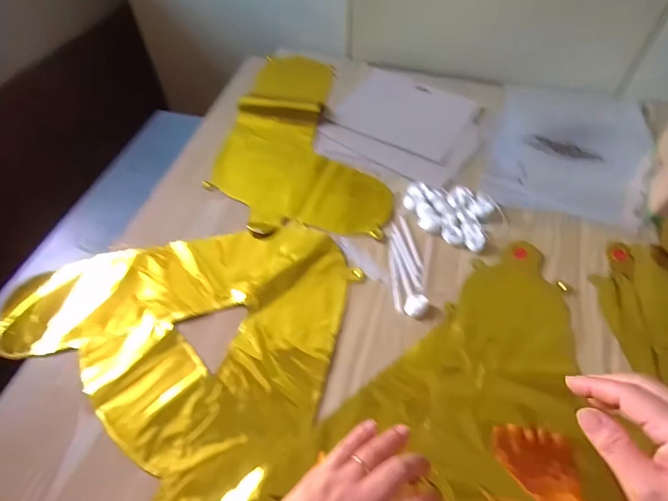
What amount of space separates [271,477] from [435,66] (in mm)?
715

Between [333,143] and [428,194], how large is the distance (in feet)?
0.556

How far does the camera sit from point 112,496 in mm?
327

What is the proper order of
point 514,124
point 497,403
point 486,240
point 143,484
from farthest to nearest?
point 514,124 > point 486,240 > point 497,403 > point 143,484

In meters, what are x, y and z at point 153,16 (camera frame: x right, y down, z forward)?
(-0.399, -0.518, 0.899)

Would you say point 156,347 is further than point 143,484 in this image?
Yes

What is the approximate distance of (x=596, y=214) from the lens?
520 mm

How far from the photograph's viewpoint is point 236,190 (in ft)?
1.746

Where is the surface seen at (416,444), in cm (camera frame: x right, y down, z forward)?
(7.1, 16.6, 34.9)

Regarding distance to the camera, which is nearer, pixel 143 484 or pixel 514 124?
pixel 143 484

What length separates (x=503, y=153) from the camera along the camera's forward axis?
58.7 cm

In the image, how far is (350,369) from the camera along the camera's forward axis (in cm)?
39.2

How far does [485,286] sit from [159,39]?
905mm

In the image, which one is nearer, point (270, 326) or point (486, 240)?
point (270, 326)

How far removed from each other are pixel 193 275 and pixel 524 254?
0.380m

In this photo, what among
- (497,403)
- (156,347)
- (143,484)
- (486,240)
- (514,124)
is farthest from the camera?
(514,124)

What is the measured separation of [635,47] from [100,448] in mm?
876

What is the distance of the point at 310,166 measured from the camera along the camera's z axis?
1.894 ft

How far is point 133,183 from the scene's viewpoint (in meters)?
0.572

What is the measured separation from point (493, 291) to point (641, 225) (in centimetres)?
23.1

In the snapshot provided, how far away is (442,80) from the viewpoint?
73.2 centimetres

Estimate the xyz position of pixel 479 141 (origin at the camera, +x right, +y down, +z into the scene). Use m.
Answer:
(0.219, -0.164, 0.612)

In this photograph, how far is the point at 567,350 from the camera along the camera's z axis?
15.72 inches
